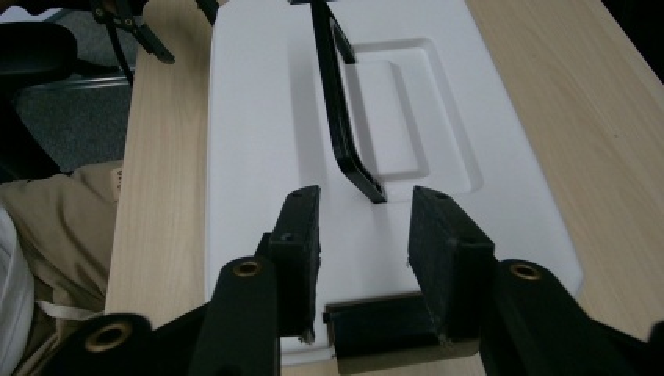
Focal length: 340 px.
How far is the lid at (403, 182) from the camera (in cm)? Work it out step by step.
Real span: about 17.7 cm
Edges: (207, 182), (545, 182)
Apparent span = 545 - 207 = 338 px
Depth = focal length * real span / apparent span = 340 * 17.7 / 338 = 17.8 cm
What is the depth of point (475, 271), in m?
0.072
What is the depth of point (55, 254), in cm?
39.3
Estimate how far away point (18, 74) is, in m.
0.396
